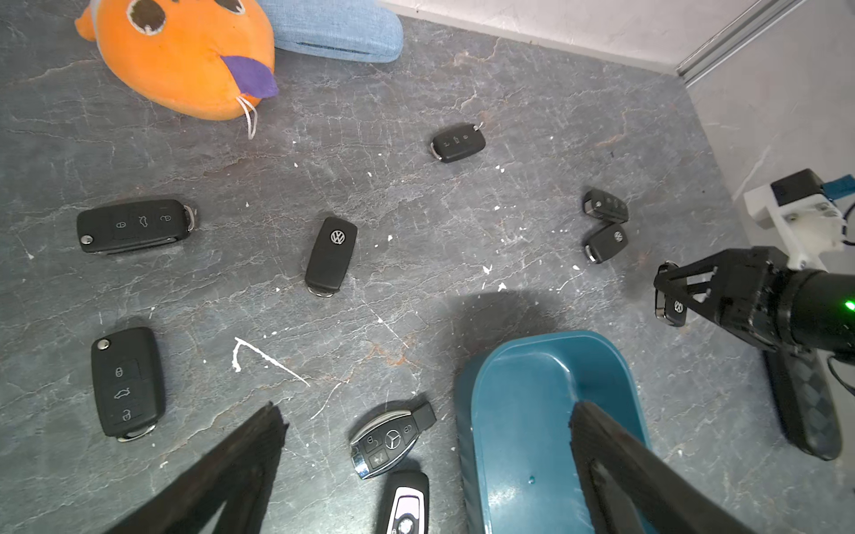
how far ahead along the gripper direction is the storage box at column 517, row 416 0.132 meters
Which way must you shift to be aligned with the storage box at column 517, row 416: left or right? Right
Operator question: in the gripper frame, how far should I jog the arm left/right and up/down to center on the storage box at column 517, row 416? Right: 0.089 meters / down: 0.175 meters
